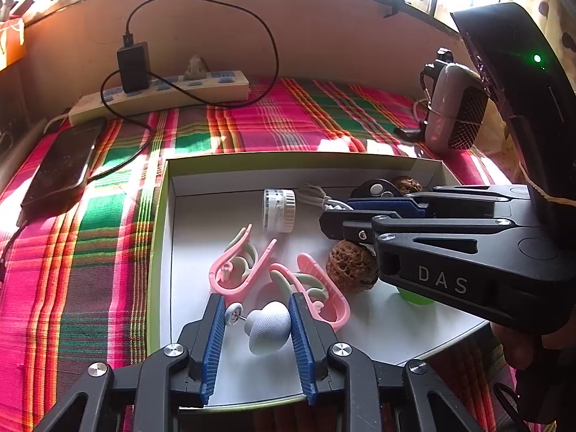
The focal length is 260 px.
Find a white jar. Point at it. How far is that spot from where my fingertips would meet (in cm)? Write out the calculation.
Where the fingertips would meet: at (255, 302), depth ~ 13.1 cm
White jar: at (278, 210), depth ~ 14.8 cm
Ahead = object depth - fingertip depth = 14.8 - 13.1 = 1.7 cm
Right of the fingertips ~ 1.3 cm
Down from the fingertips ~ -4.9 cm
Distance = sqrt(ahead**2 + right**2 + down**2) = sqrt(1.7**2 + 1.3**2 + (-4.9)**2) = 5.3 cm
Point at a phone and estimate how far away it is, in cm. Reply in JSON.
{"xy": [63, 168], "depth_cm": 19.0}
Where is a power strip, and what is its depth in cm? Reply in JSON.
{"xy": [160, 95], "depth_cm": 27.5}
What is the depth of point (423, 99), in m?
0.409
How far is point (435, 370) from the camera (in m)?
0.111
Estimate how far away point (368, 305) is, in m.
0.139
